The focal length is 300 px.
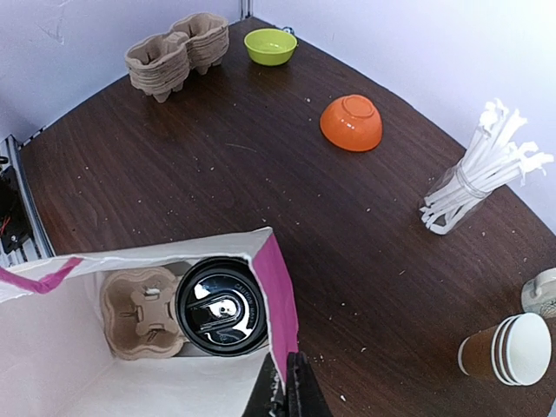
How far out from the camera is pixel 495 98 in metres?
0.429

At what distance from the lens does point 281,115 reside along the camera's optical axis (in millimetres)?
525

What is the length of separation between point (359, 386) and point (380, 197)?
28.4 centimetres

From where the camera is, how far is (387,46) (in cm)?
54.0

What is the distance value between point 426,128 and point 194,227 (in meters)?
0.486

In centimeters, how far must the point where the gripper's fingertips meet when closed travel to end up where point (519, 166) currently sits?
30.9

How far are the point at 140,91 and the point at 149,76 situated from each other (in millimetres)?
122

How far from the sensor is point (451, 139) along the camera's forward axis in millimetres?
541

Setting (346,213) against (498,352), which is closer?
(498,352)

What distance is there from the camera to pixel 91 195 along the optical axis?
16.45 inches

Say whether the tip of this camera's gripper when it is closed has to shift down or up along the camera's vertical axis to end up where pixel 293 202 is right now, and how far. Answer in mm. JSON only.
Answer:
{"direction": "up", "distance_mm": 60}

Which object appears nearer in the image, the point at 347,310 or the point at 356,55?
the point at 347,310

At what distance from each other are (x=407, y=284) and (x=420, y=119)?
1.177ft

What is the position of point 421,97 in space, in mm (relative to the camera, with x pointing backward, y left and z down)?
(-558, -301, -234)

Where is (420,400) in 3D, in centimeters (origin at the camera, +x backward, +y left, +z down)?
(-30.6, -18.6, 26.1)

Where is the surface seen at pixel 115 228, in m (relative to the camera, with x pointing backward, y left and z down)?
(-0.395, 0.251, 0.034)

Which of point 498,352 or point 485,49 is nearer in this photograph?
point 498,352

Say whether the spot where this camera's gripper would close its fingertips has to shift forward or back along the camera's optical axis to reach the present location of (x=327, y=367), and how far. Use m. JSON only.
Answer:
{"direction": "forward", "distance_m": 0.237}

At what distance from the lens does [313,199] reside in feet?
1.455

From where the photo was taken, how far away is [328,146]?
0.496 meters

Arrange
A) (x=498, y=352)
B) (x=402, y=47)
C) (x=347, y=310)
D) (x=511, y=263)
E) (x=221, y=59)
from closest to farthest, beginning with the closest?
(x=498, y=352), (x=347, y=310), (x=511, y=263), (x=402, y=47), (x=221, y=59)

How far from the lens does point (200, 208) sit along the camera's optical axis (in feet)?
1.384

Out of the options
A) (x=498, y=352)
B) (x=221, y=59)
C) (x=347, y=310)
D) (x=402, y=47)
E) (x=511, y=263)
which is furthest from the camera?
(x=221, y=59)

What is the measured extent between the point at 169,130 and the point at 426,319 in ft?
1.701

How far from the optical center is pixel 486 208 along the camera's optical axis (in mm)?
462

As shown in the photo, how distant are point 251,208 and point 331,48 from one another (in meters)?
0.483

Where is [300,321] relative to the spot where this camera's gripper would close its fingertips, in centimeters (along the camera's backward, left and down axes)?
(-26.1, -2.1, 9.1)
